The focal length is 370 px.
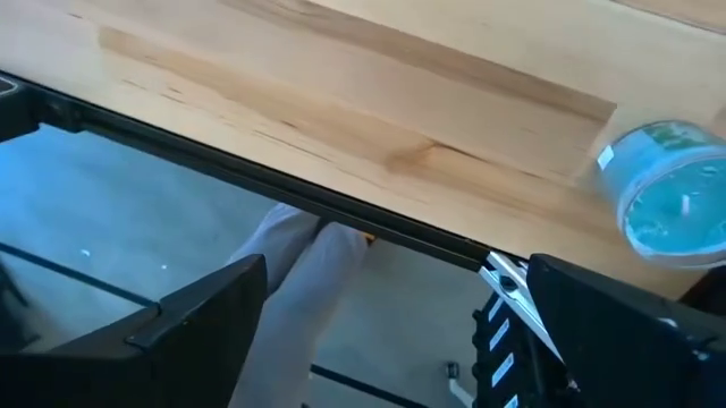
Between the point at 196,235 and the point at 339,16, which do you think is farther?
the point at 196,235

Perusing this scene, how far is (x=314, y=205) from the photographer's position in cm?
23.0

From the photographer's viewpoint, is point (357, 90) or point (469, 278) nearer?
point (357, 90)

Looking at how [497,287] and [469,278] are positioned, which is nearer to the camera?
[497,287]

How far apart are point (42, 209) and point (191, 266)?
0.744 meters

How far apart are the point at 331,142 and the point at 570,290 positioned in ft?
0.481

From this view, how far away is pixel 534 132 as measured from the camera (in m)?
0.176

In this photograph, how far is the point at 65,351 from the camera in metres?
0.054

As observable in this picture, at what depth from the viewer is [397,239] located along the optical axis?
0.229 meters

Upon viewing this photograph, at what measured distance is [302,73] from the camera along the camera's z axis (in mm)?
188

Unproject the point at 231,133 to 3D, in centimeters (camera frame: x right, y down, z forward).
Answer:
(-8.2, -4.2, 21.7)

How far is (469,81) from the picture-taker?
17.1 centimetres

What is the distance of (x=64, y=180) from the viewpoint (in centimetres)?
149.0

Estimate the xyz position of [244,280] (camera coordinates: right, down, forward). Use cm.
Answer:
(-3.1, 1.9, 8.9)

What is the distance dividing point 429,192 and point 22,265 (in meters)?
2.528

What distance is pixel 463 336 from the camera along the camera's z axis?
1467 mm

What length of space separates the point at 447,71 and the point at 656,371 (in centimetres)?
14.1
